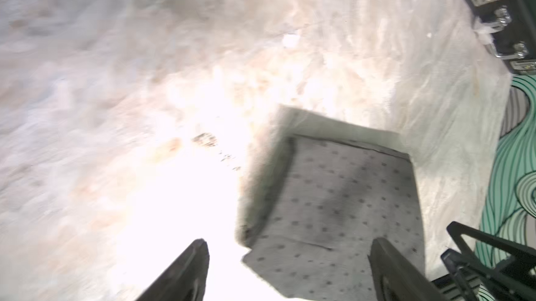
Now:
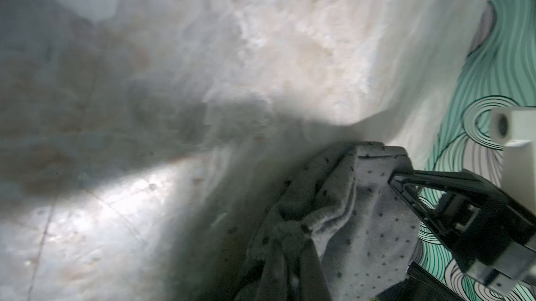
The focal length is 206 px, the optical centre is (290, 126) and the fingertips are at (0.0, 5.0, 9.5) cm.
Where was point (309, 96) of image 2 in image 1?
[350, 98]
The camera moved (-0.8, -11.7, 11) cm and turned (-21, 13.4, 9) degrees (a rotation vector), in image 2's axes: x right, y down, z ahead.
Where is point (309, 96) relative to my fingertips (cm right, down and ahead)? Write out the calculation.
In image 1: (350, 98)
Lens distortion: small
Corrected for the turn = (350, 98) rotated by (21, -13.4, -9) degrees = (293, 9)
Shift in y = 9 - 96 = -87 px
Pixels from centre = 9 - 126 = -117 px
Depth = (focal length · move down - pixels from centre · move ahead) / shift = (206 · (-11.7) - (-117) · 11) / (-87) = (-2410.2 - (-1287)) / (-87) = -1123.2 / (-87) = 12.9 cm
Right of the camera ≈ 1.2 cm
Down from the camera ≈ -1.7 cm
Offset = (right, down, depth) - fingertips = (1.2, -1.7, 12.9) - (0.0, 5.0, 9.5) = (1.2, -6.7, 3.4) cm
Is that point where the fingertips would close? no
